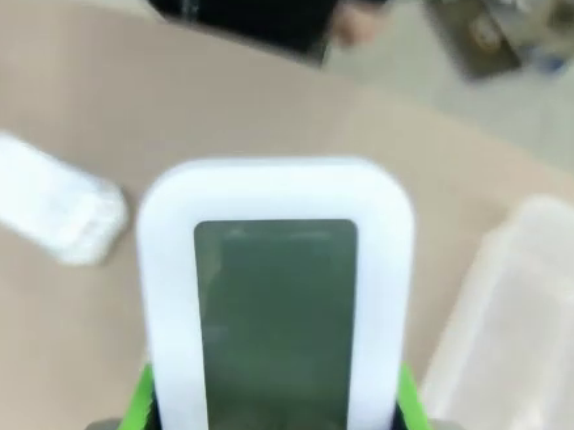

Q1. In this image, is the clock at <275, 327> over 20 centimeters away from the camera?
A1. no

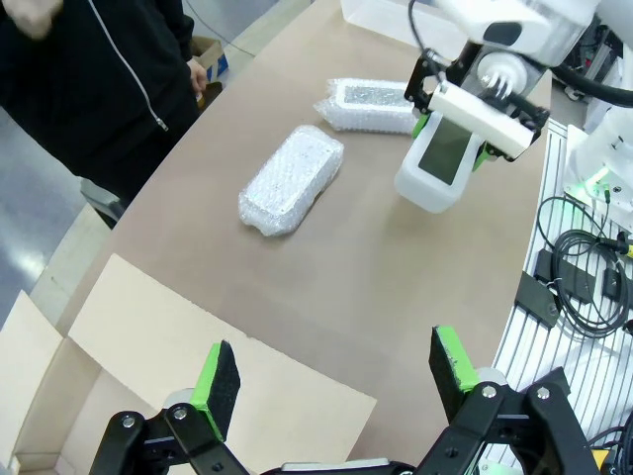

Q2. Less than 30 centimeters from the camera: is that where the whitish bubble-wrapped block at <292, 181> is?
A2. no

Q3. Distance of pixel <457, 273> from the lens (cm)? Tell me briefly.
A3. Close to 47.1 centimeters.

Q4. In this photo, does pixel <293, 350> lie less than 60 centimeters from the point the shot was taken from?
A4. yes

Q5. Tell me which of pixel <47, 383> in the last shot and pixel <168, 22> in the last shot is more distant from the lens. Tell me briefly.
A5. Pixel <168, 22> in the last shot is the more distant one.

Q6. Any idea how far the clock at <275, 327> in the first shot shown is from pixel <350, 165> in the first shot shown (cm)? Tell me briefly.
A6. I'd say 4.1 centimeters.

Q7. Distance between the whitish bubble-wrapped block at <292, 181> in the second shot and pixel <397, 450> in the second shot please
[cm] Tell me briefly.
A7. Approximately 37.8 centimeters.

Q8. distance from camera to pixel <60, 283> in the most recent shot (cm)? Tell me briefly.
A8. It's 144.8 centimeters away.

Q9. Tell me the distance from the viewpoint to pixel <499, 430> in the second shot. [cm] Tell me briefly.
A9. Approximately 8.8 centimeters.

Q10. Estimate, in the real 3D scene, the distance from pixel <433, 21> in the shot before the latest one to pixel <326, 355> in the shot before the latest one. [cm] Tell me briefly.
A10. 170.9 centimeters

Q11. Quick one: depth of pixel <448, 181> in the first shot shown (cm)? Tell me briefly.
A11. 48.3 centimeters from the camera.

